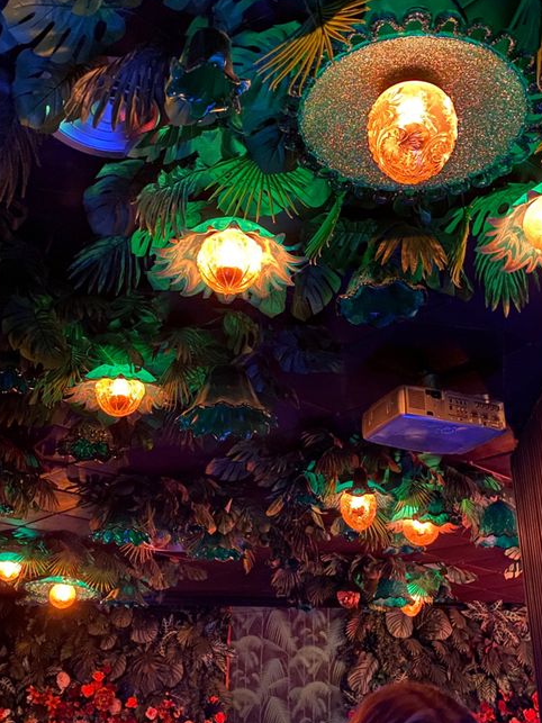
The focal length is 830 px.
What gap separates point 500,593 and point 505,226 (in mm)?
8283

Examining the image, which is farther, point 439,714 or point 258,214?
point 258,214

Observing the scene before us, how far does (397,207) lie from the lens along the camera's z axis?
2.59m

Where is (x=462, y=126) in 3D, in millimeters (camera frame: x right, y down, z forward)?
(500, -614, 2179)

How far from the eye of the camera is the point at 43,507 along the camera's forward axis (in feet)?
18.6

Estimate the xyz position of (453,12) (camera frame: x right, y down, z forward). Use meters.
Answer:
(0.42, -0.81, 1.93)

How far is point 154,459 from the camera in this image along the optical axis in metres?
5.87

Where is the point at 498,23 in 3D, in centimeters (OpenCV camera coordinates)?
(55, -82, 202)

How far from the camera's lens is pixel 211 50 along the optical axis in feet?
6.44

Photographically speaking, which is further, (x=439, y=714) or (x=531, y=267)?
(x=531, y=267)

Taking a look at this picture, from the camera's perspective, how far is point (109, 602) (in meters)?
9.96

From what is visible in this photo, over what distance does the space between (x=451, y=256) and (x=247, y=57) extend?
97cm

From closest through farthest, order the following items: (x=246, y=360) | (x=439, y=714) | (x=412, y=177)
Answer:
(x=439, y=714), (x=412, y=177), (x=246, y=360)

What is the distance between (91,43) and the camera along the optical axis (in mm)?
2081

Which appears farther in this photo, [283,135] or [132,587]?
[132,587]

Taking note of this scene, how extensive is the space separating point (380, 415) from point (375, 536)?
2.48 meters

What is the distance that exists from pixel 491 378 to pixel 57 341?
2192mm

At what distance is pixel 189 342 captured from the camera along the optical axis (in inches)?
147

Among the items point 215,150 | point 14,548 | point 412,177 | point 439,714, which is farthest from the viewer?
point 14,548

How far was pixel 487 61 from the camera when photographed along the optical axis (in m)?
2.02

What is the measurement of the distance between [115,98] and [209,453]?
385 centimetres

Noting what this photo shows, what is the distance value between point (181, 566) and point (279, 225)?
233 inches

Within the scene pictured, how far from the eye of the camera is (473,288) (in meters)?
3.60
